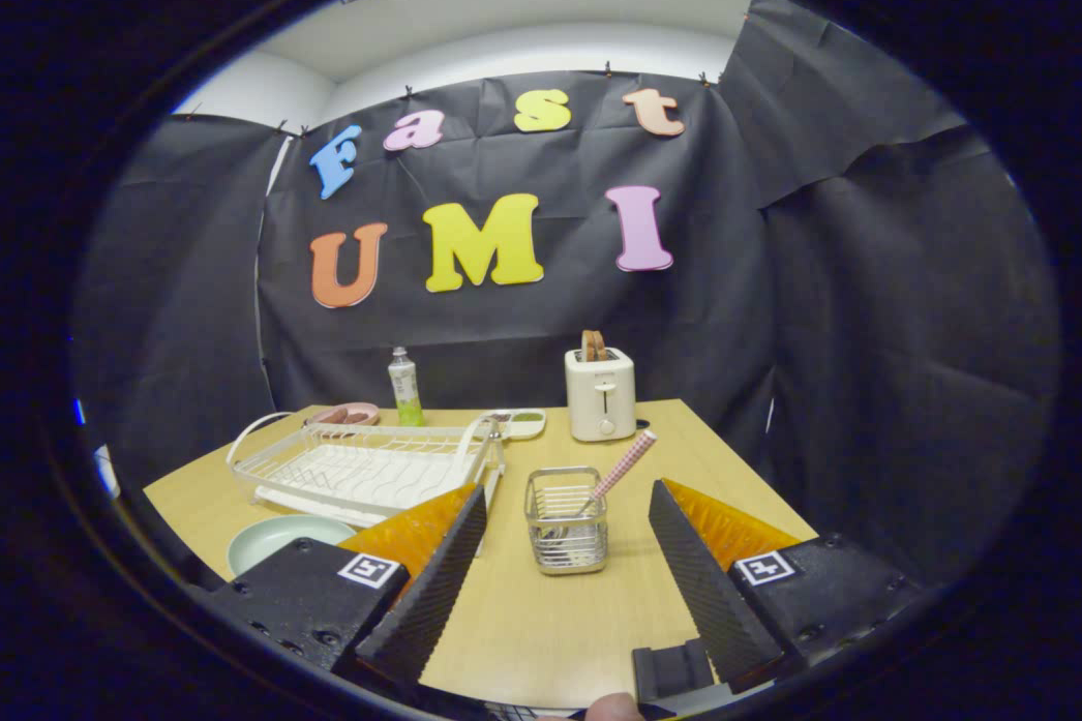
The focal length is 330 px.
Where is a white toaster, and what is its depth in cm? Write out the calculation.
Location: (600, 381)
Edges: (566, 396), (635, 391)
Span in pixels = sqrt((635 - 566)^2 + (396 - 391)^2) = 69 px
Actual span: about 12.3 cm
Depth = focal length * actual span / span in pixels = 330 * 12.3 / 69 = 58.8 cm
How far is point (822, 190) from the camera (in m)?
0.506
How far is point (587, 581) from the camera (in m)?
0.250
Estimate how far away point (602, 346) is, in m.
0.679
